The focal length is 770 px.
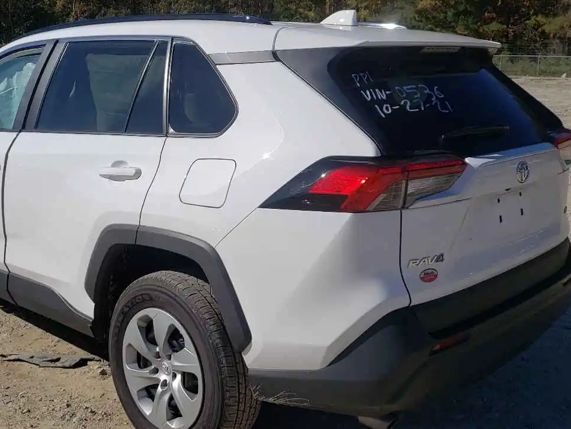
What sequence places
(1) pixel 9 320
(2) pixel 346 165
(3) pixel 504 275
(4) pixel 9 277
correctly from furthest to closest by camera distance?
(1) pixel 9 320 > (4) pixel 9 277 > (3) pixel 504 275 > (2) pixel 346 165

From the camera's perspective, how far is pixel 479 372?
3131mm

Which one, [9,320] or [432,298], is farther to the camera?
[9,320]

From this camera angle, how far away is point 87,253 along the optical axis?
3.52 metres

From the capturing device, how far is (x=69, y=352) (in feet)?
14.8

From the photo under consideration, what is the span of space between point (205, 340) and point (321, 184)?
803mm

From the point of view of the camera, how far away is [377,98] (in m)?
2.98

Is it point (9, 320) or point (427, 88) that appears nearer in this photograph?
point (427, 88)

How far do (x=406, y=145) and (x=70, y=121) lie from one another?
1816 millimetres

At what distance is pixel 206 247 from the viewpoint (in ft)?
9.88

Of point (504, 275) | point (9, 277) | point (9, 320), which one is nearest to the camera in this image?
point (504, 275)

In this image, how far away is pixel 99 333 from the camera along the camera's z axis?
3.67 meters

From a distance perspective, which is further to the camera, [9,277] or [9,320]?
[9,320]

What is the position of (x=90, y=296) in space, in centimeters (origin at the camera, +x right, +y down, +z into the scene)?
(-92, 39, 358)

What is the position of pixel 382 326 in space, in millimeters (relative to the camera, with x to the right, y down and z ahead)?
(347, 400, 2775)

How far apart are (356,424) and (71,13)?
67.2m

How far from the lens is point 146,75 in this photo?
3.57 meters

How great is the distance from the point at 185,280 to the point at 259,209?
525 millimetres

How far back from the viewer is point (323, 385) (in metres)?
2.85

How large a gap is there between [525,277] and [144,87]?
6.27 ft

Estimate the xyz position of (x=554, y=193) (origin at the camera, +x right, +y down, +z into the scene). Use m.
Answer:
(1.24, -0.10, 3.61)

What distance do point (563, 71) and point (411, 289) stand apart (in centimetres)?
4670

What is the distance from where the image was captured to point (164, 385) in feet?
10.9
